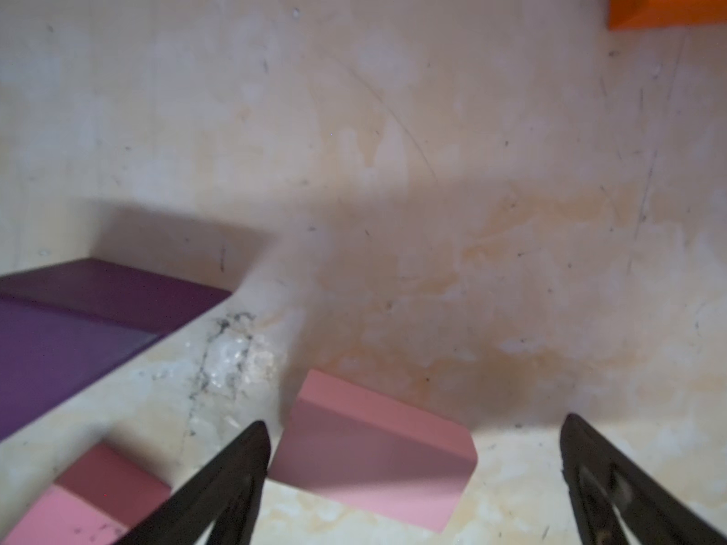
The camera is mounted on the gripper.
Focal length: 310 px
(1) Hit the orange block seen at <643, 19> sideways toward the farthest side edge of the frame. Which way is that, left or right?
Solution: Left.
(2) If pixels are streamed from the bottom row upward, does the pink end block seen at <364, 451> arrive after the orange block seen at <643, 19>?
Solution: No.
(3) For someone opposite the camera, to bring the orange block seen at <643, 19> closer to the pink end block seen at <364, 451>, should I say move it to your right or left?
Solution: Right.
